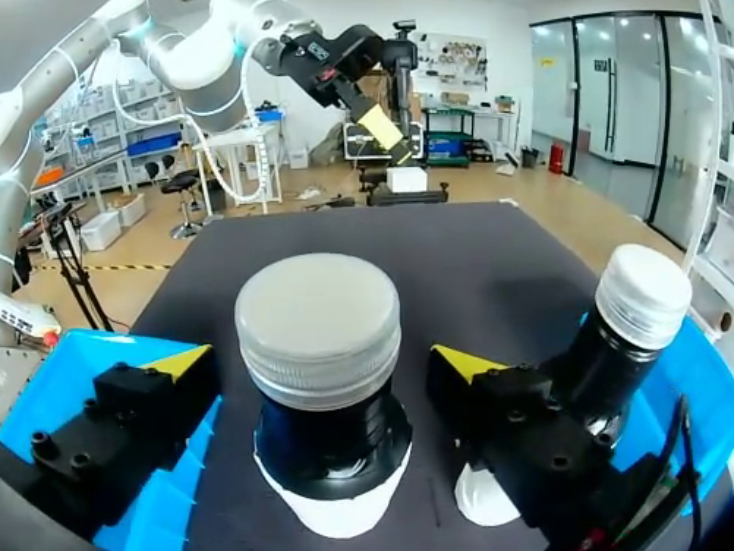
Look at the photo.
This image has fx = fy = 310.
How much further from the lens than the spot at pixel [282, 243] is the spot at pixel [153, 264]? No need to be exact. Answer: about 1.3 m
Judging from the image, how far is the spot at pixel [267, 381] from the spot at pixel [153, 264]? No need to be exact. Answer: about 2.3 m
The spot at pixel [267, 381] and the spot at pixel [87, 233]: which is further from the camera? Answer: the spot at pixel [87, 233]
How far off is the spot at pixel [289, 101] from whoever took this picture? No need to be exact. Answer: about 3.5 m
